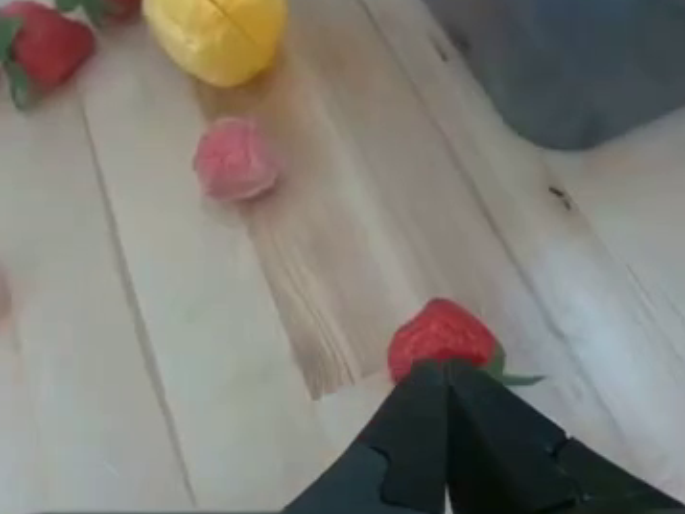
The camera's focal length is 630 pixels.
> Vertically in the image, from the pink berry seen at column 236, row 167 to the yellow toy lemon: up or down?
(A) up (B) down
(A)
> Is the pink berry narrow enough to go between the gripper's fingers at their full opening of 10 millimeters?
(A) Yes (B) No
(B)
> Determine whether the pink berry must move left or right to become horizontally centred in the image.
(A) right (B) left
(A)
